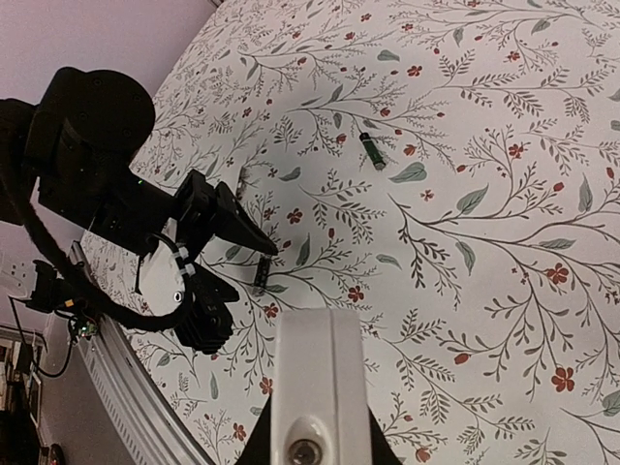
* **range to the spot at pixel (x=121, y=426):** 38 cm
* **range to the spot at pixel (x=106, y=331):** 47 cm
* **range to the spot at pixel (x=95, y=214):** 20 cm
